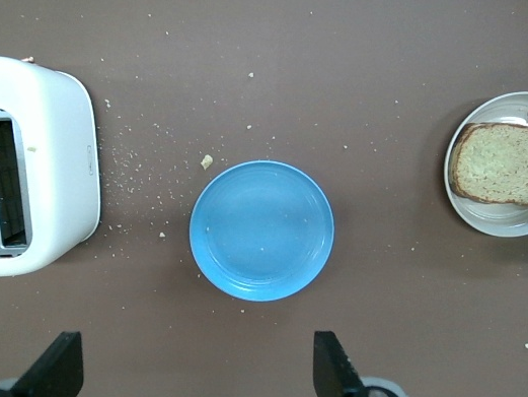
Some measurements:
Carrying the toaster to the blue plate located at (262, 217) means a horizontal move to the right in the frame.
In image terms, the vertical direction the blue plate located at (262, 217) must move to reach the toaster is up.
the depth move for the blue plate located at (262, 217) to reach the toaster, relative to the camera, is closer
